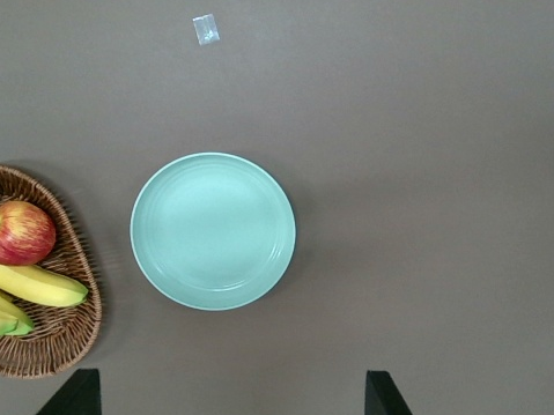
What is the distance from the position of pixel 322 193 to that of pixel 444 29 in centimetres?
23.6

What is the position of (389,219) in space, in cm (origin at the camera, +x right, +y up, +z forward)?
(14.0, -1.5, 56.7)

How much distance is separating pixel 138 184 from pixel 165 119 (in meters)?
0.086

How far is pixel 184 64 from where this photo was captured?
1.684 feet

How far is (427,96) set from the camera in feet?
1.760

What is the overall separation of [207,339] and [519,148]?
46.3cm

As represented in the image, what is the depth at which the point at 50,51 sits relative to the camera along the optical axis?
50.2cm

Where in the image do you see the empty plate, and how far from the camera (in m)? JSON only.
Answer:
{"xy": [213, 230], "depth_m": 0.553}

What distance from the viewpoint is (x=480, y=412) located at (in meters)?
0.634

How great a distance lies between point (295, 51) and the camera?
517 mm

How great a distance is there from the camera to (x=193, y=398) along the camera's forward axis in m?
0.609

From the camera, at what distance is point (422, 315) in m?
0.597

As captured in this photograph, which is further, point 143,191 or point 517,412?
point 517,412

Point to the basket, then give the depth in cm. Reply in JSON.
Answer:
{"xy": [46, 320], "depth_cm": 56.3}

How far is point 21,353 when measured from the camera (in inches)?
22.13

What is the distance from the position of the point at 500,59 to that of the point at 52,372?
2.191ft

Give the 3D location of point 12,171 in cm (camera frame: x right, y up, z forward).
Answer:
(-30.1, 4.1, 49.7)

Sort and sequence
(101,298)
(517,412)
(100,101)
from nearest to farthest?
(100,101) → (101,298) → (517,412)

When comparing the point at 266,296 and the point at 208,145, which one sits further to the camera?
the point at 266,296
